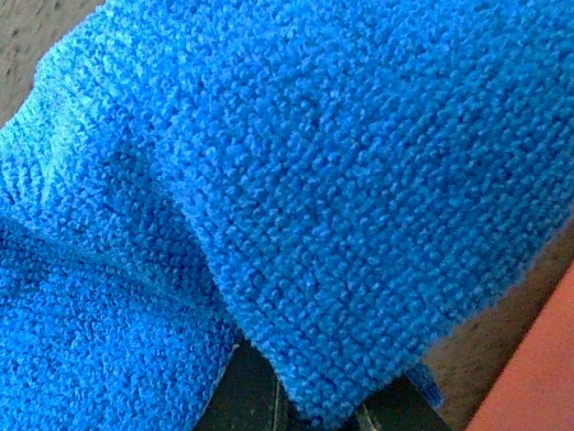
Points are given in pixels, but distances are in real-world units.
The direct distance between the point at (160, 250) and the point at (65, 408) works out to 3.8 centimeters.
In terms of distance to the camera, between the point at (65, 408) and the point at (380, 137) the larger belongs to the point at (65, 408).
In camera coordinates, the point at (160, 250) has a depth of 7.8 centimeters.
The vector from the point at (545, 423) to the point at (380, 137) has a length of 14.8 centimeters.
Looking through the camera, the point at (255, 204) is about 6.5 centimeters away.
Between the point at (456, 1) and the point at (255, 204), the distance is 3.7 centimeters.
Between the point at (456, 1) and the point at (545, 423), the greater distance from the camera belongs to the point at (545, 423).
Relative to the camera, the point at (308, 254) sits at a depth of 6.7 centimeters.
